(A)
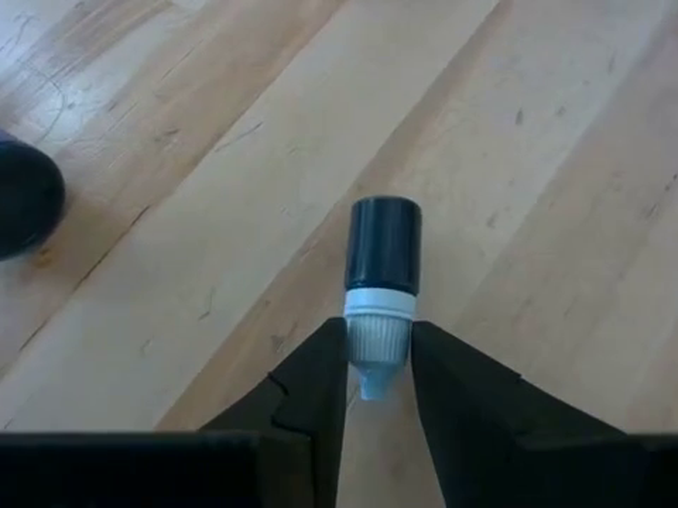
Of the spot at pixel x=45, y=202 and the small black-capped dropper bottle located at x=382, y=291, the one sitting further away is the spot at pixel x=45, y=202.
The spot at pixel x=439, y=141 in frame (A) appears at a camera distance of 13.7 centimeters.
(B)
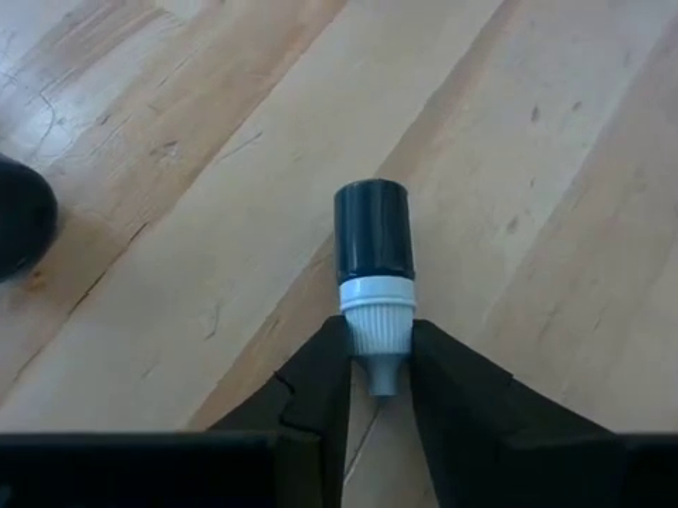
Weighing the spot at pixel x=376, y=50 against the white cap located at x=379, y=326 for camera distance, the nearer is the white cap located at x=379, y=326.
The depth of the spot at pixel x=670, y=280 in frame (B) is 11.2 centimeters.
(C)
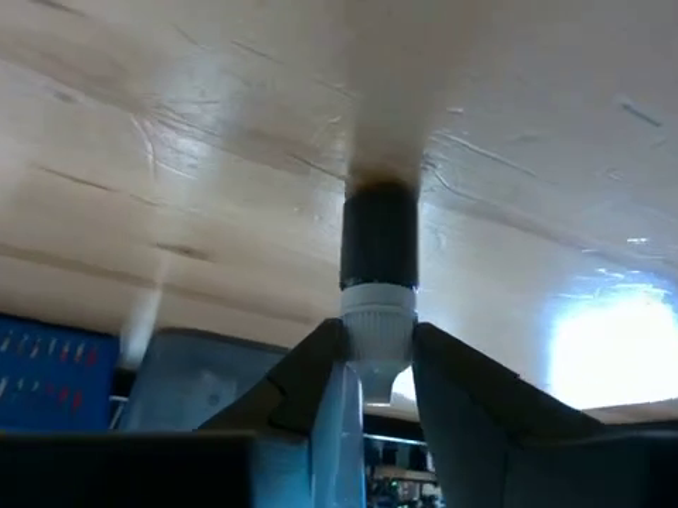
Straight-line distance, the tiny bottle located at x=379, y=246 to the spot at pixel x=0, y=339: 23.5 centimeters.
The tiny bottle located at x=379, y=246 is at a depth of 10.2 centimeters.
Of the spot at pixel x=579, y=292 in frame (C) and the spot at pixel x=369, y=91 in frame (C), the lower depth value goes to the spot at pixel x=369, y=91 in frame (C).
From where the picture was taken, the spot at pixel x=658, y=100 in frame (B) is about 12.8 centimeters away.
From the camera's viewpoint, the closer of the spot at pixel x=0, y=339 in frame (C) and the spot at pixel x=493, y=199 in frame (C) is the spot at pixel x=493, y=199 in frame (C).
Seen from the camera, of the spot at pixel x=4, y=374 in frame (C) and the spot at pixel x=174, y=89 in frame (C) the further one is the spot at pixel x=4, y=374 in frame (C).
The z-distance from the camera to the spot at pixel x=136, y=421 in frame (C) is 21.7 centimeters.
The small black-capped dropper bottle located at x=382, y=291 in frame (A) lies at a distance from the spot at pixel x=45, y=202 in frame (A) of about 10.2 centimeters.
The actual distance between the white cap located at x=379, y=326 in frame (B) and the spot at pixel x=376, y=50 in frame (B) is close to 9.0 centimeters.
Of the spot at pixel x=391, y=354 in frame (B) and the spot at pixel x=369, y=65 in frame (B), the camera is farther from the spot at pixel x=369, y=65 in frame (B).
